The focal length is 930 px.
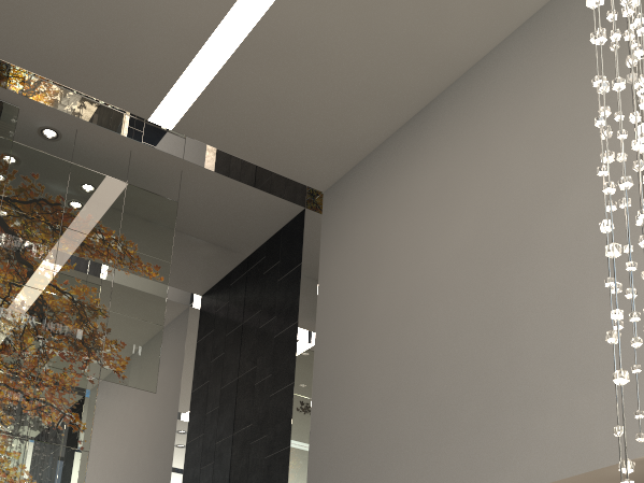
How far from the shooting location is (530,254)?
18.3ft

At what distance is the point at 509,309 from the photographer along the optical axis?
5.56 m

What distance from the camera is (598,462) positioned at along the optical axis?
14.9 feet

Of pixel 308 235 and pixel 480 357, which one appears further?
pixel 308 235

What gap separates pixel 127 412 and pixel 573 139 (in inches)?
170

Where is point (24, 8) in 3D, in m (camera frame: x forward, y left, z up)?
(6.58, 1.97, 1.50)

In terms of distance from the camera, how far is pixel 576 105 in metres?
5.68

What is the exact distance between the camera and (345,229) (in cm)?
766

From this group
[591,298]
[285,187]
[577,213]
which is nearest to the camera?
[591,298]

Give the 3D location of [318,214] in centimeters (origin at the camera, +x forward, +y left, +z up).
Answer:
(817, 3, 21)

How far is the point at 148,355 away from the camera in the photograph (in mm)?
7125

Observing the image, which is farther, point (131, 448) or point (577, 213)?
point (131, 448)

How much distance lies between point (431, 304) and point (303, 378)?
64.7 inches

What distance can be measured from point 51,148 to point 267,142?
5.89ft

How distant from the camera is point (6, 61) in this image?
7028 millimetres

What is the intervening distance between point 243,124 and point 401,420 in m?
2.73

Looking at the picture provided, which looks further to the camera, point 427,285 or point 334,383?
point 334,383

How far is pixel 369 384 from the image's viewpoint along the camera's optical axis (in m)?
6.60

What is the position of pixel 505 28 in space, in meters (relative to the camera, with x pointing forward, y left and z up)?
(6.50, -1.21, 1.36)

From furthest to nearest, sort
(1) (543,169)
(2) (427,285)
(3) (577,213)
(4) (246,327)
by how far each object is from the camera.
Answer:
1. (4) (246,327)
2. (2) (427,285)
3. (1) (543,169)
4. (3) (577,213)

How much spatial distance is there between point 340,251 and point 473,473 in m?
2.74

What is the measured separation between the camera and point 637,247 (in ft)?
15.9

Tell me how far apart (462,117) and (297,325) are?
226 cm
